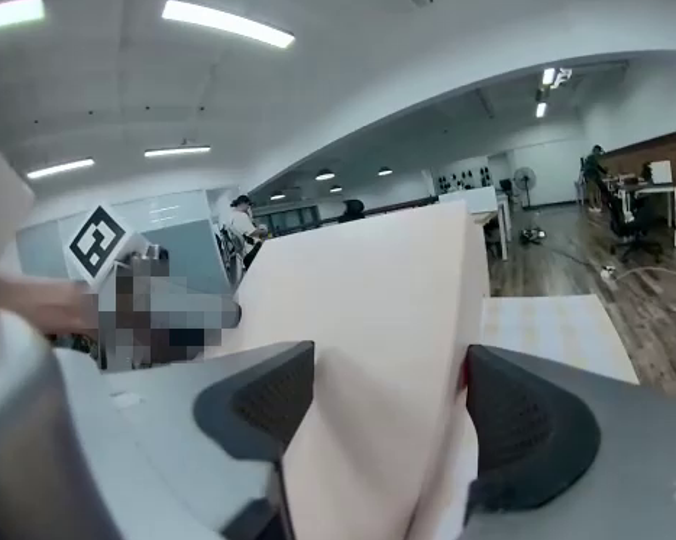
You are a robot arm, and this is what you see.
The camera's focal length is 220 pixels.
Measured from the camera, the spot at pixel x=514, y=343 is 0.28 metres away.
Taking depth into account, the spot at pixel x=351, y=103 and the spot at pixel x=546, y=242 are 3.58 metres apart.
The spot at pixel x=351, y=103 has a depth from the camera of 2.54 metres.
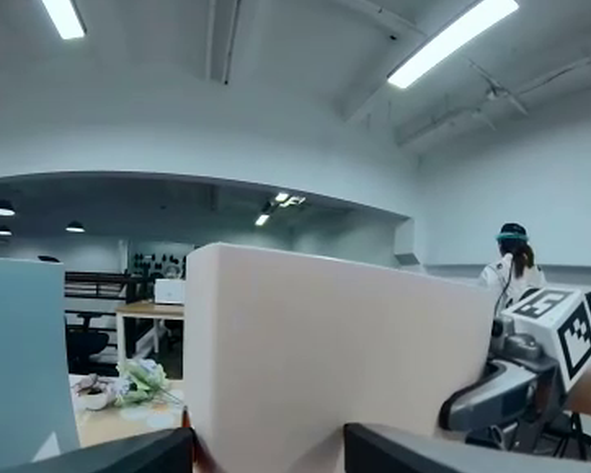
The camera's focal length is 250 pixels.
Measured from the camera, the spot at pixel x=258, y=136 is 2.87 metres away.
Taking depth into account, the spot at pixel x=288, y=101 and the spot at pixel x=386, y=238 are 2.50 metres apart.
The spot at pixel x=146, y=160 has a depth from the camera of 2.43 metres.
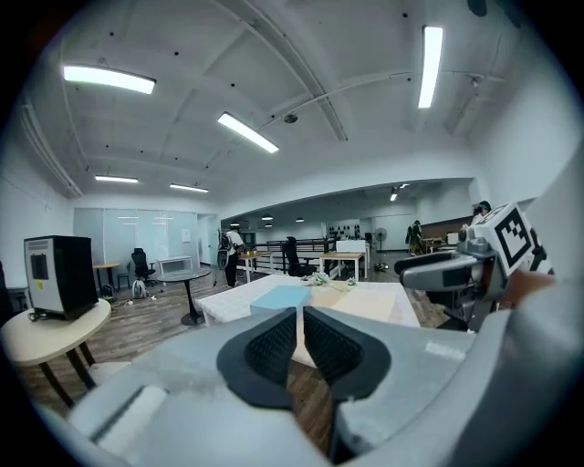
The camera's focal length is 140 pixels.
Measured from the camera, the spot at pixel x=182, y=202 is 4.14 metres away.
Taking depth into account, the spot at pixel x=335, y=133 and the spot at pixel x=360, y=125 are 0.59 metres apart.
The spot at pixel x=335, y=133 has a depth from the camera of 2.58 metres.
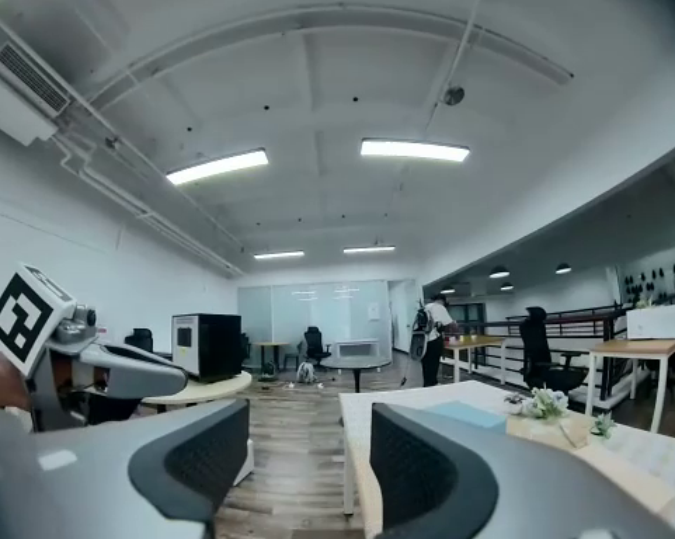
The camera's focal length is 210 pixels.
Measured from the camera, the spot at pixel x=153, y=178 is 2.57 metres away.
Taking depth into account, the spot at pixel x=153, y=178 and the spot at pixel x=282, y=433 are 4.06 metres apart.
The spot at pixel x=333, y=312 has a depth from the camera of 5.71 metres.
